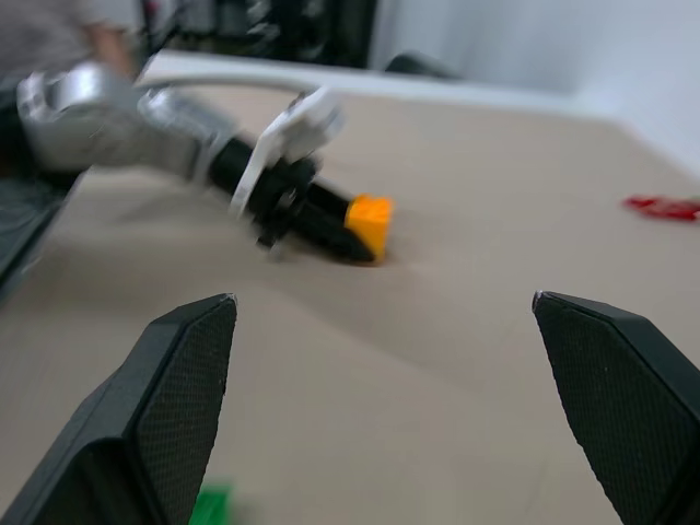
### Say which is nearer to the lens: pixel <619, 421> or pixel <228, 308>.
Pixel <619, 421>

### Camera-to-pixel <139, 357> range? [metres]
0.068 m

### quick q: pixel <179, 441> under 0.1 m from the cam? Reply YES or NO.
YES

